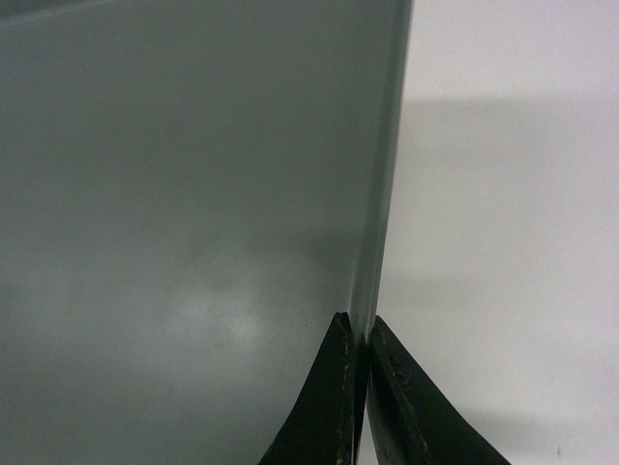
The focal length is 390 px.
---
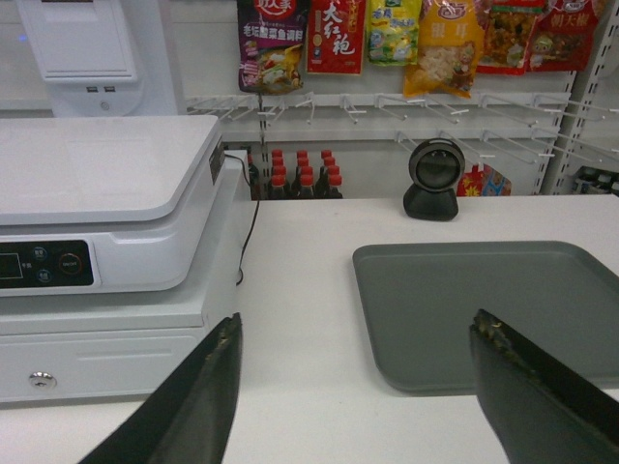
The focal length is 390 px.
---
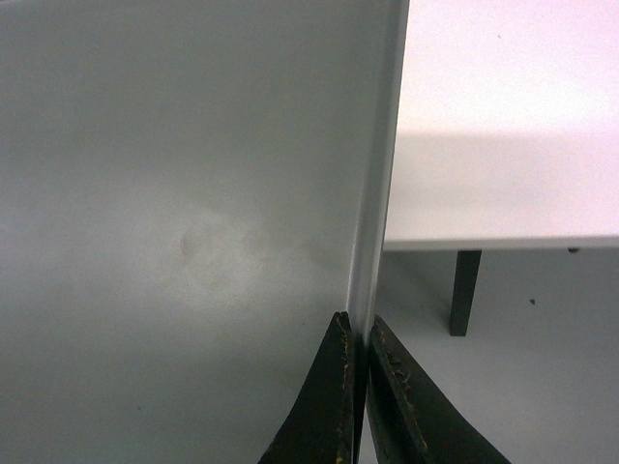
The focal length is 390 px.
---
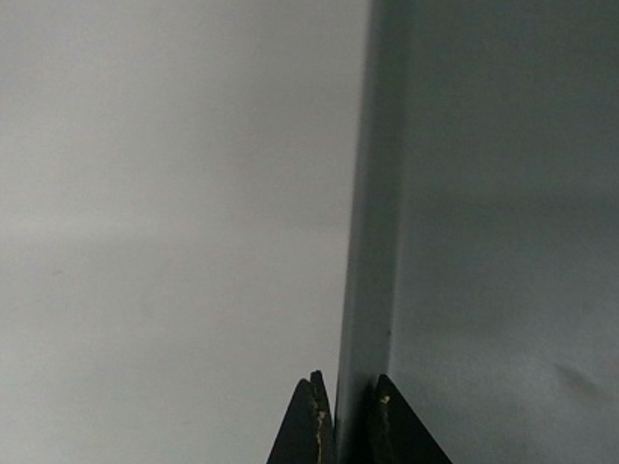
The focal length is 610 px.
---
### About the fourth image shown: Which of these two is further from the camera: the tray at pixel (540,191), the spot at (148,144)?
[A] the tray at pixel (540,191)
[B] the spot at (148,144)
B

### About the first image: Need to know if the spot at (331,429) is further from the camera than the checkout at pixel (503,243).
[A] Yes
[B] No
B

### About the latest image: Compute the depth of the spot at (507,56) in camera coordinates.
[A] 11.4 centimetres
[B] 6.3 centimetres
A

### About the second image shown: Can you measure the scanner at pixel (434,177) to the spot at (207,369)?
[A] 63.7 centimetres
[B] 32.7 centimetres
A

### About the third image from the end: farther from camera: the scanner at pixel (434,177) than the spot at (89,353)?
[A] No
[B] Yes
B

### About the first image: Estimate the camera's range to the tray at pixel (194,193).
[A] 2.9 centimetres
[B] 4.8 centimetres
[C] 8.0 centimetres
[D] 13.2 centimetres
D

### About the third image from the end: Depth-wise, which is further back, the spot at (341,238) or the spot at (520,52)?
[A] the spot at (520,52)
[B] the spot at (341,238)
A

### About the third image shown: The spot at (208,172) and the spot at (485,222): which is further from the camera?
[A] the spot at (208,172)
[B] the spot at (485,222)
B

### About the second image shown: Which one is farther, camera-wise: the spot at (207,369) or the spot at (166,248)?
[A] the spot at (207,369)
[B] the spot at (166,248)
B

